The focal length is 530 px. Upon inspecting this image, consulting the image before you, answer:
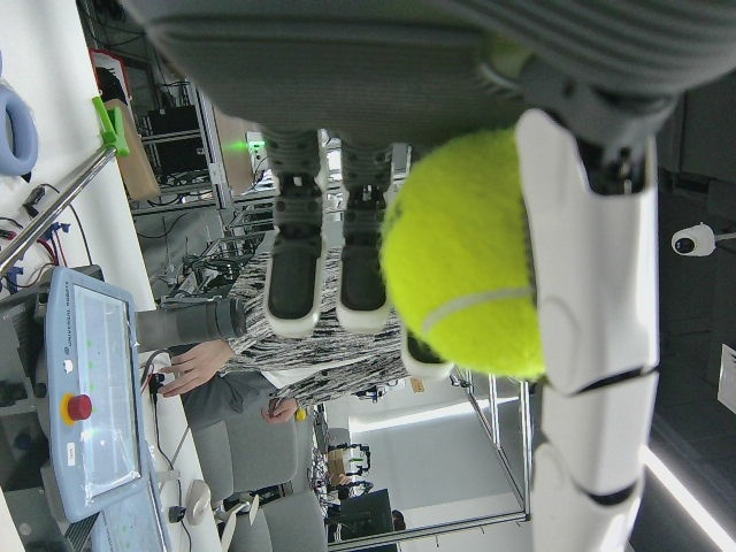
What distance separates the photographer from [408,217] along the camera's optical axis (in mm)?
105

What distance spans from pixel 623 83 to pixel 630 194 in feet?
0.051

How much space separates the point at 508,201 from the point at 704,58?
4.1 cm

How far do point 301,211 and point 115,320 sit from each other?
67.1 cm

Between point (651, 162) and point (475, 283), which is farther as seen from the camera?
point (475, 283)

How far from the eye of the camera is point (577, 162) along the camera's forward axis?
0.228 feet

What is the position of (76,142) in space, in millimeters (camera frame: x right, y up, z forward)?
(-502, 226, 908)

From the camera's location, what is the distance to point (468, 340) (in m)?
0.106

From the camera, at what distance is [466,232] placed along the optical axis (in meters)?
0.099

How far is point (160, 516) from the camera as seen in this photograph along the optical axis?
2.777ft

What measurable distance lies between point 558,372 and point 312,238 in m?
0.116

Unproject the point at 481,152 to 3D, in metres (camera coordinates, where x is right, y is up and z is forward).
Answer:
(0.021, 0.023, 0.099)

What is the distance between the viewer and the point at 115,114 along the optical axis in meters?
1.076

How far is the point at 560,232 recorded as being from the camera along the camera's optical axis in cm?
7.5

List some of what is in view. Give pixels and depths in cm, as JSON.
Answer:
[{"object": "ball", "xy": [466, 253], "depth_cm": 10.0}]

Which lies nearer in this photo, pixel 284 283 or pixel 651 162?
pixel 651 162

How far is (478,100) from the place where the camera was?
89 millimetres

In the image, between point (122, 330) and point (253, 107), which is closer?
point (253, 107)
